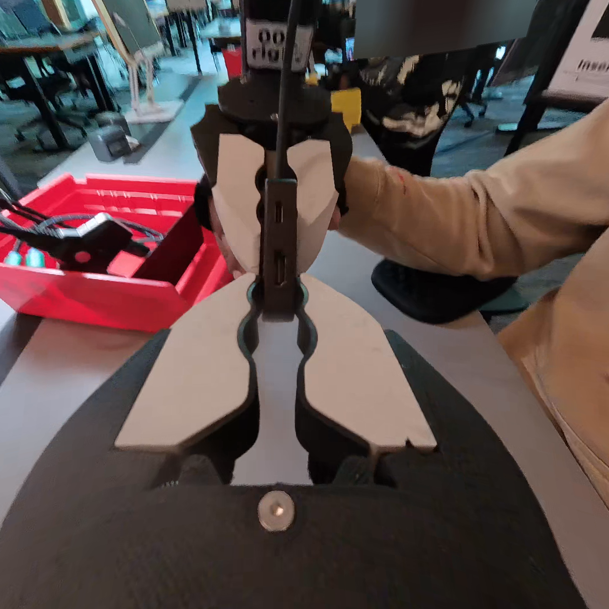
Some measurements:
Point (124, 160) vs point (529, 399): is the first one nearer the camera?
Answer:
no
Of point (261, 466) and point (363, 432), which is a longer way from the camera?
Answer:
point (261, 466)
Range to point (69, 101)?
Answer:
about 146.7 in
